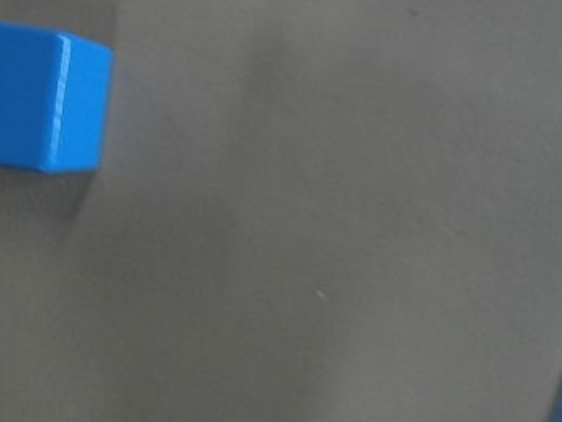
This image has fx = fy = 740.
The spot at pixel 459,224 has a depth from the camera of 30 cm.
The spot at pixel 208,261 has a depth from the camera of 31 cm.
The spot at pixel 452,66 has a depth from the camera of 29 cm.
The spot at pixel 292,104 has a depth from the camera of 30 cm.
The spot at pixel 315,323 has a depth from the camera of 31 cm.
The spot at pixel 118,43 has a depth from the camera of 31 cm.
